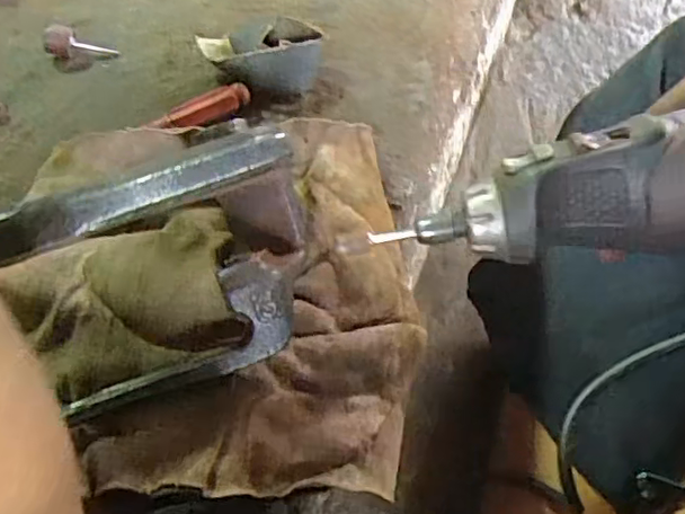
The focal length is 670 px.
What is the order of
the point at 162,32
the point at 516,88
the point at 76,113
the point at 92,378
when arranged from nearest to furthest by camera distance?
1. the point at 92,378
2. the point at 76,113
3. the point at 162,32
4. the point at 516,88

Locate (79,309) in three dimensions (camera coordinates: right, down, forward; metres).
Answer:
(-0.094, 0.019, 0.241)

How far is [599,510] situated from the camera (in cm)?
34.3

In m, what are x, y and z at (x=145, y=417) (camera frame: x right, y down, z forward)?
(-0.067, 0.054, 0.228)

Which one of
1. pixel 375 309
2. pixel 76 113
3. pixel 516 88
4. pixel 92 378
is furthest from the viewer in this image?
pixel 516 88

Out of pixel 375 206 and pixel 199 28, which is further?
pixel 199 28

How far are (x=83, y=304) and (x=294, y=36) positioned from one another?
0.568 ft

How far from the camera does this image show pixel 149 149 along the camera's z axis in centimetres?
28.3

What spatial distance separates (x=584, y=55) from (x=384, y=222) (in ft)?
1.737

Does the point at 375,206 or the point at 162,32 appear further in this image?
the point at 162,32

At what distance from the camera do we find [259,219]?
26.1 cm

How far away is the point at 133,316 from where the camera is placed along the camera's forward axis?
0.243m

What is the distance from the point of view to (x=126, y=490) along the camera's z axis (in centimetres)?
20.9

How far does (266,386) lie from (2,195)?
157 mm

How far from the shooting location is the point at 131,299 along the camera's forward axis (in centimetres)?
24.1

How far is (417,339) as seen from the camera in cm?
25.6

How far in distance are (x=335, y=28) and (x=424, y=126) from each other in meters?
0.077

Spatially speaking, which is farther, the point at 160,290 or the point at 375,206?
the point at 375,206

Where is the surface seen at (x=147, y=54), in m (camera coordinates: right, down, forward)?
(-0.102, -0.105, 0.350)

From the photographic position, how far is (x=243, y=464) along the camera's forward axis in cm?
21.7

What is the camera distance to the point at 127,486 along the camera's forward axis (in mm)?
210

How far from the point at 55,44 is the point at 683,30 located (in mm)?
351

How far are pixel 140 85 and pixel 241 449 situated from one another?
0.666 feet
